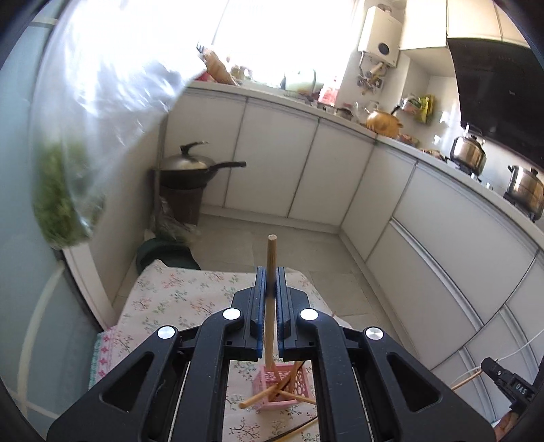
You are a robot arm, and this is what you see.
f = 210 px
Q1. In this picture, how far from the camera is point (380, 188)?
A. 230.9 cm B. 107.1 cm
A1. B

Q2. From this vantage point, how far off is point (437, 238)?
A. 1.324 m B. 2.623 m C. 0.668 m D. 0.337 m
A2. C

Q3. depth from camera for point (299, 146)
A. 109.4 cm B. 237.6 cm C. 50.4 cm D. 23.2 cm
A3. A

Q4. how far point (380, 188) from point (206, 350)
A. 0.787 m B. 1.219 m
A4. B

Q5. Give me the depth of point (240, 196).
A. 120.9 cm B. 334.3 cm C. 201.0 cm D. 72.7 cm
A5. A

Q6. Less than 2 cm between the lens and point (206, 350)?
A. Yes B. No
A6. B

